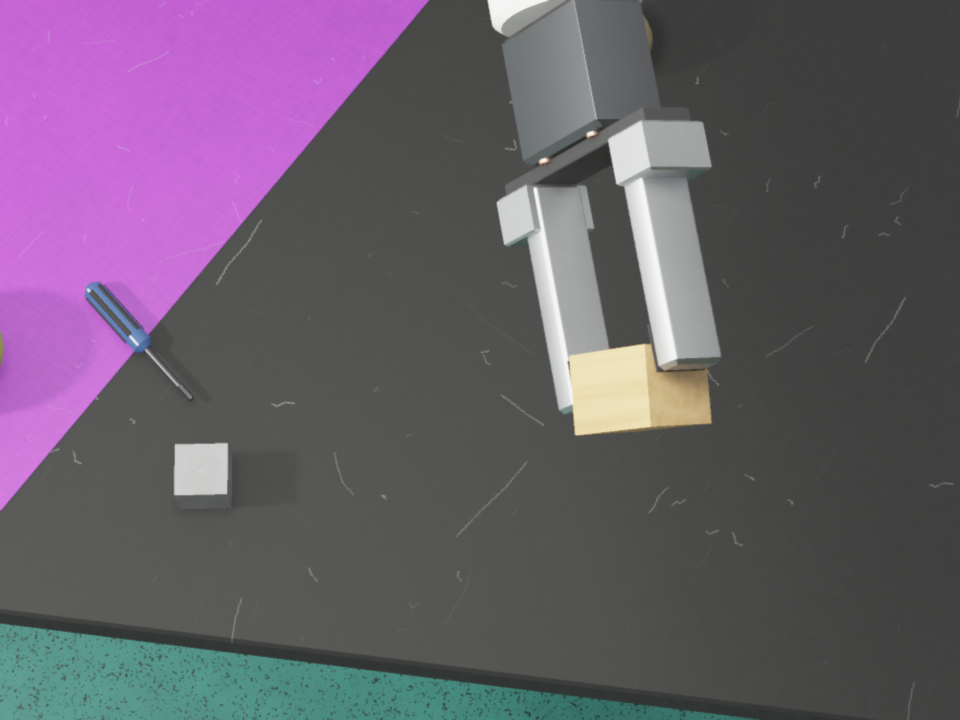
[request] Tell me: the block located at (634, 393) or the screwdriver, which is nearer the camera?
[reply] the block
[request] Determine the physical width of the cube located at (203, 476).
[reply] 0.03 m
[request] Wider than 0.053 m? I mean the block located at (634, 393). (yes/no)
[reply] no
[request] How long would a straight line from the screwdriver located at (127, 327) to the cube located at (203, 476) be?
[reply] 0.10 m
